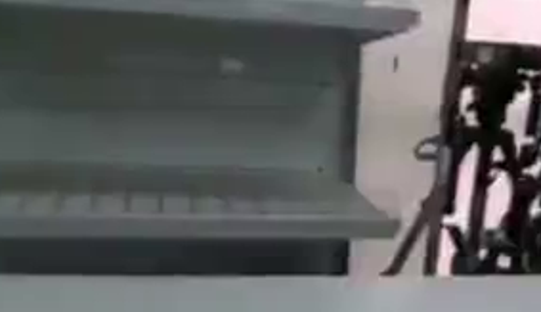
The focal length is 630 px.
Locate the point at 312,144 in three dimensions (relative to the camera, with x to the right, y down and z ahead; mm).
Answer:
(95, -25, 1445)

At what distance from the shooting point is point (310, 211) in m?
1.14

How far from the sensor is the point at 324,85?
4.689 feet

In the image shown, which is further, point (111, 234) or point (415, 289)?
point (111, 234)

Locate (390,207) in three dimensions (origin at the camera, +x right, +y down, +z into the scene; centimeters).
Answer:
(28.8, 12.5, 151.2)

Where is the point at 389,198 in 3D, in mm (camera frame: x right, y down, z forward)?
(281, 101, 1503)

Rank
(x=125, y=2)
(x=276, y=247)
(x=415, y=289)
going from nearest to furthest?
(x=415, y=289)
(x=125, y=2)
(x=276, y=247)

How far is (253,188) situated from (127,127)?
31.5cm

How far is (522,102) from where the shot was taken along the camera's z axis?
4.260ft

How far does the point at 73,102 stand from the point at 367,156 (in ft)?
2.19

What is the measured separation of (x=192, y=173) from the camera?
1348mm

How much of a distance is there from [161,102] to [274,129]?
0.838 feet

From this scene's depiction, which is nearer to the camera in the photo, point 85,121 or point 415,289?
point 415,289

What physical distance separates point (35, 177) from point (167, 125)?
0.30 metres

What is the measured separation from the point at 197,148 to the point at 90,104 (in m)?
0.24

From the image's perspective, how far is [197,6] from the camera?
1.01 m

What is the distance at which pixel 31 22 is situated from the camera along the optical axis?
50.80 inches

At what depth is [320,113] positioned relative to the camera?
1437 millimetres

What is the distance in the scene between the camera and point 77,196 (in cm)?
113.1

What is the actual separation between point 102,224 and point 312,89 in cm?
60.6

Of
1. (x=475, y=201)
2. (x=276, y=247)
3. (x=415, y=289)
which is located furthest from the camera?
(x=276, y=247)

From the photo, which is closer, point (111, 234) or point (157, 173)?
point (111, 234)

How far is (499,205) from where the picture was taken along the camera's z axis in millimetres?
1335
